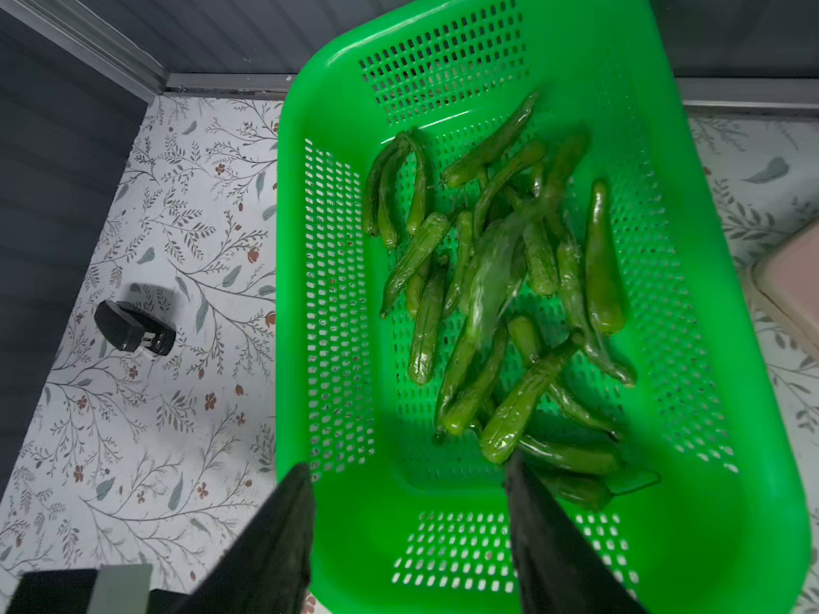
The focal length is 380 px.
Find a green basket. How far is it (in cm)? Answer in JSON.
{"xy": [546, 23], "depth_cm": 27.8}
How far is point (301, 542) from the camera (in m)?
0.09
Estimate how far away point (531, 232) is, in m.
0.28
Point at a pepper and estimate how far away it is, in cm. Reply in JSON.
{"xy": [490, 150], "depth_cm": 31.9}
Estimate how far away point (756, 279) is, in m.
0.24
